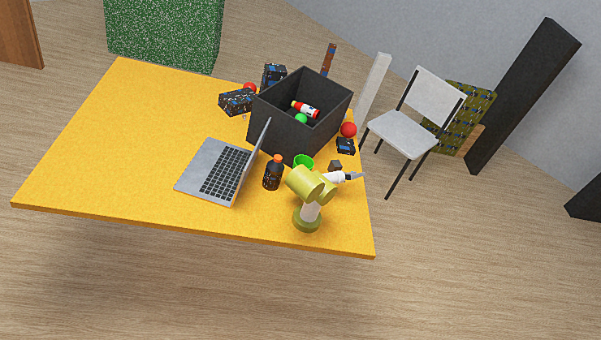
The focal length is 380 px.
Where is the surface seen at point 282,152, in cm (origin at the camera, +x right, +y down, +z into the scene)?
(-7.2, -6.7, 149.1)

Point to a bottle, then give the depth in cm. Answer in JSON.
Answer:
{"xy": [273, 174], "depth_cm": 133.5}

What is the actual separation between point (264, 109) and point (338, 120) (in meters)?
0.371

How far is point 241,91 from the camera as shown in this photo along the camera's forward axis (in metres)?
1.700

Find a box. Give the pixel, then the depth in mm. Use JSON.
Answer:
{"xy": [236, 101], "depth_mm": 1634}

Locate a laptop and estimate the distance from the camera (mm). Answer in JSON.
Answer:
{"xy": [218, 171], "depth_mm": 1382}

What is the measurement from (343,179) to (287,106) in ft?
1.811

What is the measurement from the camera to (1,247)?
192.4cm

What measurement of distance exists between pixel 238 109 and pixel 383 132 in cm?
135.8

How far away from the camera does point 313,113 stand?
1621 mm

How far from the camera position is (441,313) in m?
2.274

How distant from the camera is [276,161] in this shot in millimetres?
1316

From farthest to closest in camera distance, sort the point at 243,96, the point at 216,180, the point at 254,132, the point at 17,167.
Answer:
1. the point at 17,167
2. the point at 243,96
3. the point at 254,132
4. the point at 216,180

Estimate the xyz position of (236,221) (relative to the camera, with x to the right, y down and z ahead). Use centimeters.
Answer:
(-21.2, 17.0, 126.0)

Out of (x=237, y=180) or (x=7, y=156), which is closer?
(x=237, y=180)

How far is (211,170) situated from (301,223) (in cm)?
38.5

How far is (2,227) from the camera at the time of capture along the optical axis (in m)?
1.996

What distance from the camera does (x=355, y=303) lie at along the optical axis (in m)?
2.179

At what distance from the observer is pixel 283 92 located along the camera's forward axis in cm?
162.6

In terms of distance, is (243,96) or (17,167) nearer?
(243,96)
